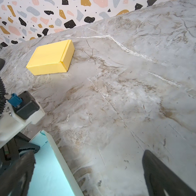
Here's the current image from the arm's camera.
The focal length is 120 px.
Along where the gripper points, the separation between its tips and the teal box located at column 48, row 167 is 3.6 inches.
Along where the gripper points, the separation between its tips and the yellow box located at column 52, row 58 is 12.9 inches.
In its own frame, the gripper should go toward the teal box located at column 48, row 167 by 3.2 inches to the left and 6.4 inches down.
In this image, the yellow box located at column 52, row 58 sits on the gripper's left.
